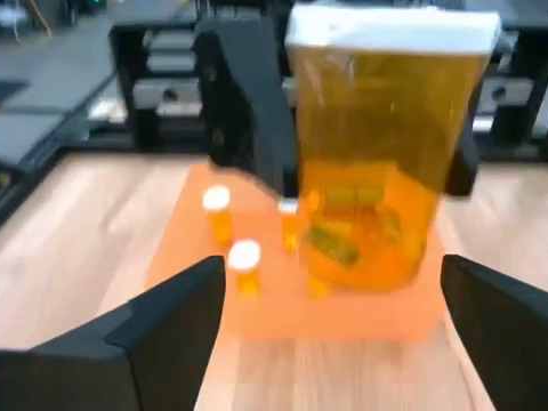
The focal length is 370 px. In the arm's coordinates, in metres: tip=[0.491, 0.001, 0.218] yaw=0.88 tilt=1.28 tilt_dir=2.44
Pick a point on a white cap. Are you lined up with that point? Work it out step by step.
White cap: at (244, 255)
Going straight down, the gripper lands at: (336, 273)
Gap right in the image ≈ -0.058 m
Gap up in the image ≈ 0.155 m
Image right, in the arm's axes = (cos(yaw), sin(yaw)) = (cos(0.88), sin(0.88)) = (0.637, 0.771)
Image up, in the arm's axes = (-sin(yaw), cos(yaw)) = (-0.771, 0.637)
Move = gap right × image right + gap up × image up = -0.058 × (0.637, 0.771) + 0.155 × (-0.771, 0.637) = (-0.156, 0.054) m
New position = tip + move = (0.491, 0.001) + (-0.156, 0.054) = (0.335, 0.055) m
Distance to move = √((-0.156)² + 0.054²) = 0.165 m
Lined up (within 0.02 m)? 0.165 ≥ 0.02, so no
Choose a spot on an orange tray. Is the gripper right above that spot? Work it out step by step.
Orange tray: at (396, 315)
Going straight down, the gripper lands at: (336, 273)
Gap right in the image ≈ 0.068 m
Gap up in the image ≈ 0.112 m, ignoring height (the point only appears below the landing spot because of the viewpoint)
Image right, in the arm's axes = (cos(yaw), sin(yaw)) = (cos(0.88), sin(0.88)) = (0.637, 0.771)
Image up, in the arm's axes = (-sin(yaw), cos(yaw)) = (-0.771, 0.637)
Move = gap right × image right + gap up × image up = 0.068 × (0.637, 0.771) + 0.112 × (-0.771, 0.637) = (-0.043, 0.124) m
New position = tip + move = (0.491, 0.001) + (-0.043, 0.124) = (0.448, 0.125) m
Distance to move = √((-0.043)² + 0.124²) = 0.131 m
Lined up (within 0.02 m)? 0.131 ≥ 0.02, so no
